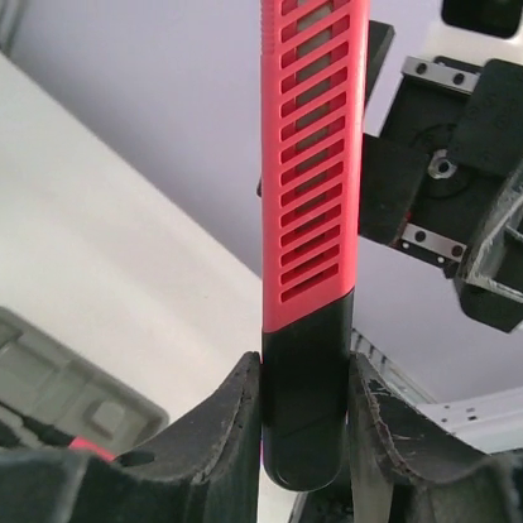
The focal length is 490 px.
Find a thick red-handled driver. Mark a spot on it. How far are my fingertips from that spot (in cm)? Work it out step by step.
Where the fingertips would meet: pixel (305, 365), depth ≈ 14.9 cm
Thick red-handled driver: pixel (313, 38), depth ≈ 10.4 cm
Ahead = object depth - fingertip depth = 10.4 - 14.9 = -4.5 cm
Right of the fingertips ≈ 0.2 cm
Down from the fingertips ≈ -7.5 cm
Total distance = sqrt(ahead^2 + right^2 + down^2) = sqrt((-4.5)^2 + 0.2^2 + (-7.5)^2) = 8.7 cm
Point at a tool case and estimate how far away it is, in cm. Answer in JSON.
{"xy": [1, 354], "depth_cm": 44.7}
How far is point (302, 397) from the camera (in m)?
0.133
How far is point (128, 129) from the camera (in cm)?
77.2
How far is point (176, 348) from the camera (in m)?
0.599
